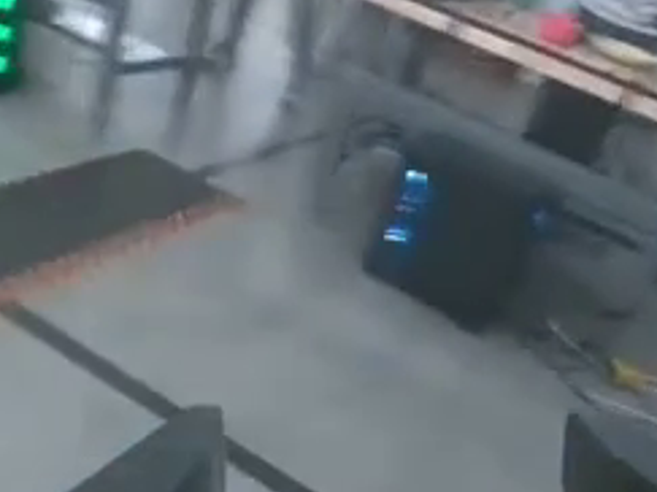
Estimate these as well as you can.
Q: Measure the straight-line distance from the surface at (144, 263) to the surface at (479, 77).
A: 1.34 meters.
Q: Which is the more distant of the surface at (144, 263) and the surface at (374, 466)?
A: The surface at (144, 263).
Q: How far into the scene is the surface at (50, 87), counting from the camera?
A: 3.89 meters.
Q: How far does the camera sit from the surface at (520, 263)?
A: 2.82 meters.
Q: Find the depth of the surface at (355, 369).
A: 2.56 meters.
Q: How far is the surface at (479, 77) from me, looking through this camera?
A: 3.16 meters.
